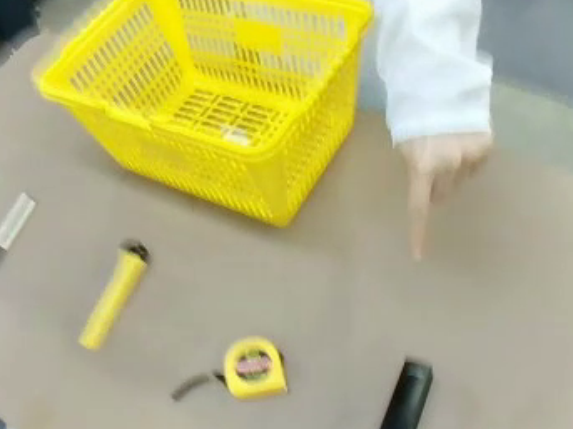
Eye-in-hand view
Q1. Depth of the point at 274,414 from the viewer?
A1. The point at 274,414 sits about 0.600 metres away.

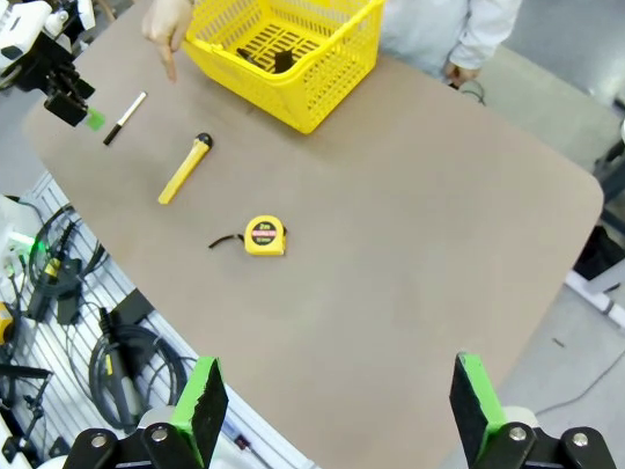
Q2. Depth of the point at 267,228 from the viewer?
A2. The point at 267,228 sits about 0.621 metres away.

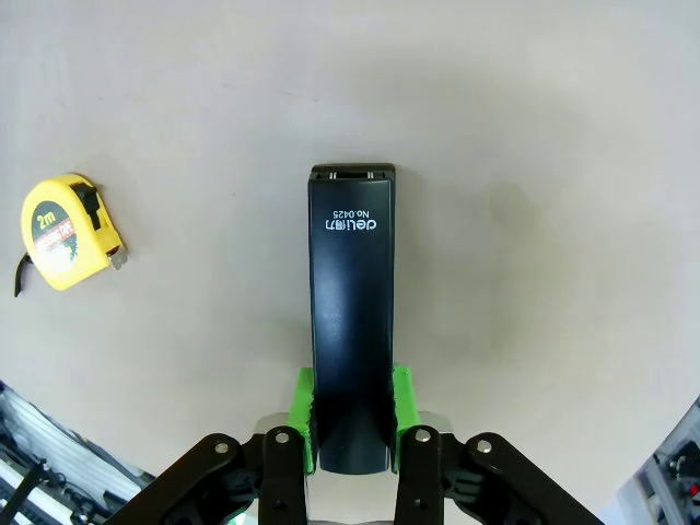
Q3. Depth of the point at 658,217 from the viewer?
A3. The point at 658,217 sits about 0.143 metres away.

